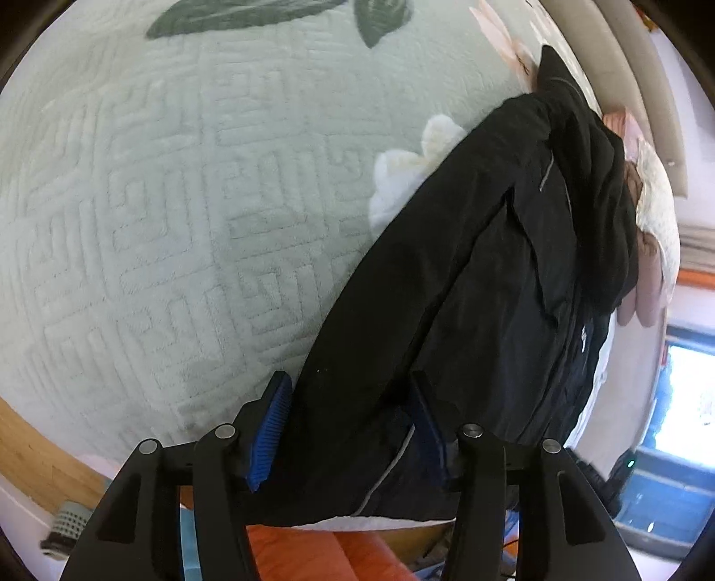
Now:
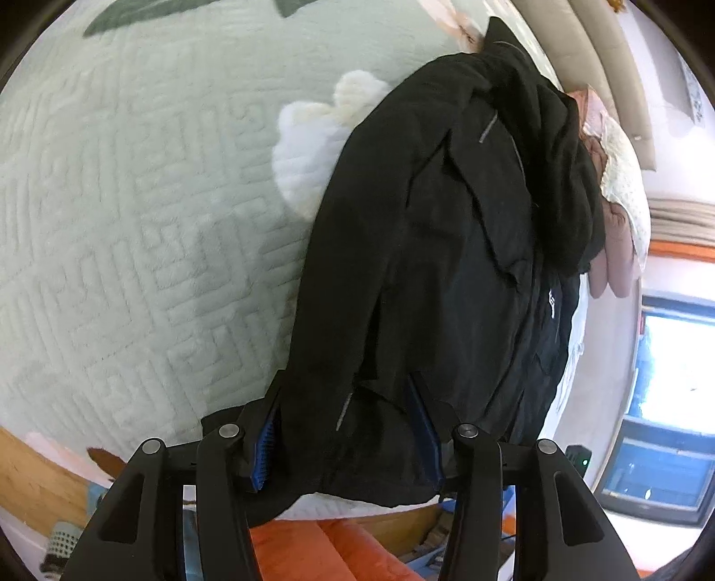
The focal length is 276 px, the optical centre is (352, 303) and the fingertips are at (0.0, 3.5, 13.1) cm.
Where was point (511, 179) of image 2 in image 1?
[561, 221]
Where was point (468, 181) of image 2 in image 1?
[528, 234]
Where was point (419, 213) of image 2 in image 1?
[483, 270]
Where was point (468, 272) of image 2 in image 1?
[519, 319]
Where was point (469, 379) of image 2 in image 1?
[509, 413]
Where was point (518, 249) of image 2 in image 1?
[561, 291]
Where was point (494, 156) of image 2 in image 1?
[550, 200]
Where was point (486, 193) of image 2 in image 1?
[541, 240]
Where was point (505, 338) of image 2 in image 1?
[542, 375]
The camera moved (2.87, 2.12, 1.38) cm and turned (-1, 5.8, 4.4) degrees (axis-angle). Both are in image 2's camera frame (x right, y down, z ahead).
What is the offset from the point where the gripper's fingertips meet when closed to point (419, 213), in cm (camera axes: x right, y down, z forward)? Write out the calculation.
In image 1: (483, 270)
Lens distortion: small
Without the rotation = (483, 270) rotated by (1, -5.8, -4.4) degrees = (448, 258)
Disparity in y = 258 - 213 = 45 px
Pixels from centre = 258 - 303 = -45 px
Depth = (focal length * move down - pixels from centre * move ahead) / disparity = (276 * 2.12 - (-45) * 1.38) / 45 = (585.12 - (-62.1)) / 45 = 647.22 / 45 = 14.4 cm
Right of the camera ≈ 3.7 cm
Down from the camera ≈ -5.0 cm
From the fingertips = (right, down, depth) - fingertips = (3.7, -5.0, 14.4) - (0.0, 3.5, 13.1) = (3.7, -8.5, 1.3) cm
Would closing now pinch that exact spot? no
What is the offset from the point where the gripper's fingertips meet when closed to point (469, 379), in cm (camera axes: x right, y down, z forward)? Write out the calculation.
In image 1: (509, 413)
Lens distortion: too large to triangulate
Depth by eye ≈ 18.7 cm
Right of the camera ≈ 8.7 cm
Down from the camera ≈ 5.6 cm
From the fingertips = (right, down, depth) - fingertips = (8.7, 5.6, 18.7) - (0.0, 3.5, 13.1) = (8.7, 2.1, 5.6) cm
Would closing now pinch that exact spot? no
